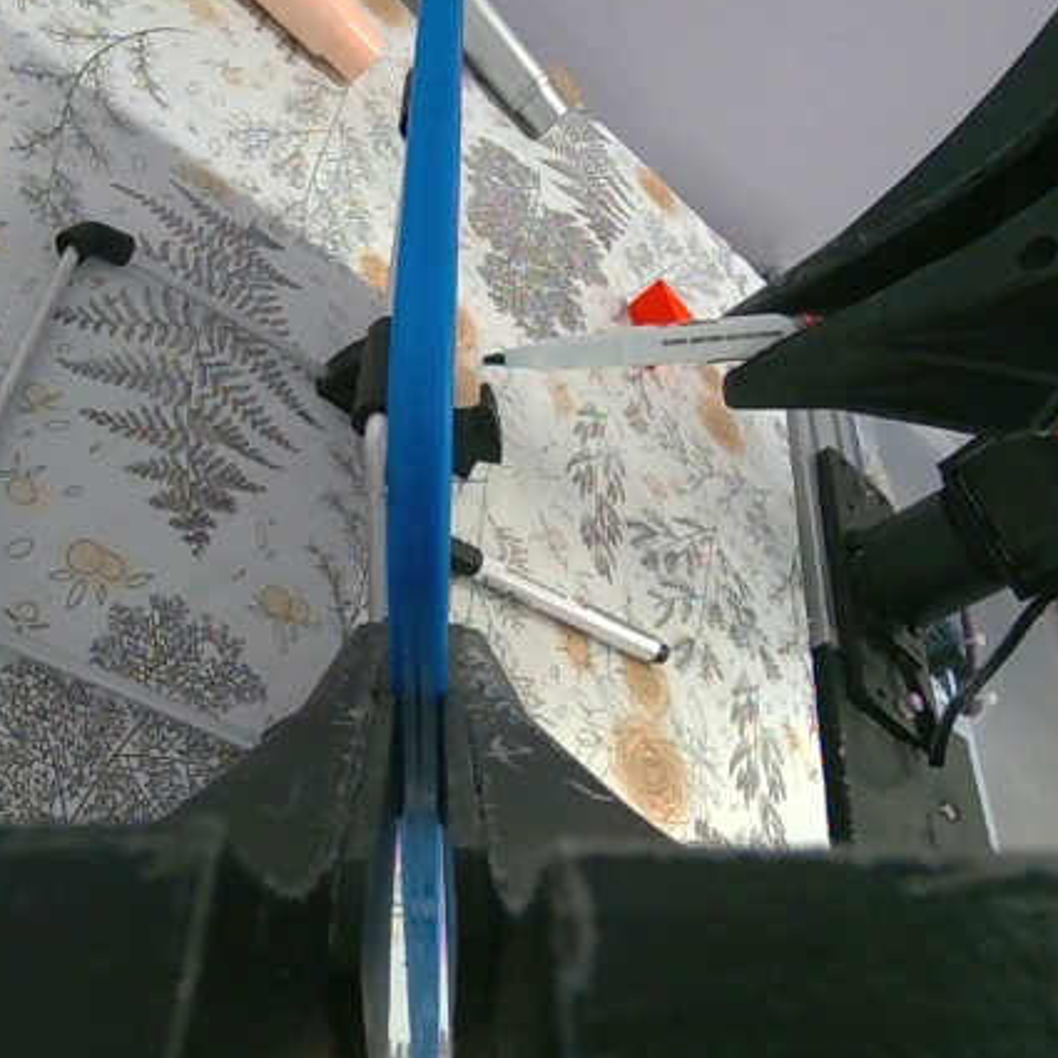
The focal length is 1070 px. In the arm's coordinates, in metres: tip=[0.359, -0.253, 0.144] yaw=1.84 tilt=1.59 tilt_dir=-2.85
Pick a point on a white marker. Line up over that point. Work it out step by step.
White marker: pixel (718, 342)
Going straight down, the gripper lands at: (44, 929)
Offset right in the picture ≈ 0.086 m
Offset up in the picture ≈ 0.124 m
Picture right, in the arm's axes = (cos(yaw), sin(yaw)) = (cos(1.84), sin(1.84)) = (-0.266, 0.964)
Picture up, in the arm's axes = (-sin(yaw), cos(yaw)) = (-0.964, -0.266)
Move = offset right × picture right + offset up × picture up = 0.086 × (-0.266, 0.964) + 0.124 × (-0.964, -0.266) = (-0.142, 0.050) m
Target = tip + move = (0.359, -0.253) + (-0.142, 0.050) = (0.217, -0.203) m
Distance to move = √((-0.142)² + 0.050²) = 0.151 m
Lined up before moving (within 0.02 m)? 0.151 ≥ 0.02, so no
